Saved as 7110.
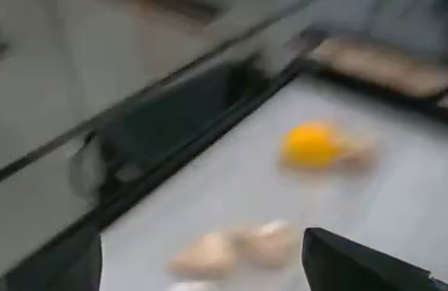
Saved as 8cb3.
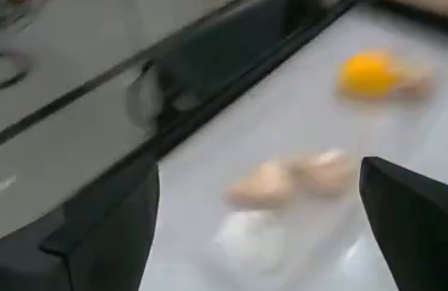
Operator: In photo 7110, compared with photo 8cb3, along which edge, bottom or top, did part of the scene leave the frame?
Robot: bottom
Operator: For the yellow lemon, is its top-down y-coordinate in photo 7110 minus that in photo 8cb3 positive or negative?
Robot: positive
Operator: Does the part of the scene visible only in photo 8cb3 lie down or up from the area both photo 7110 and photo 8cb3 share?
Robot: down
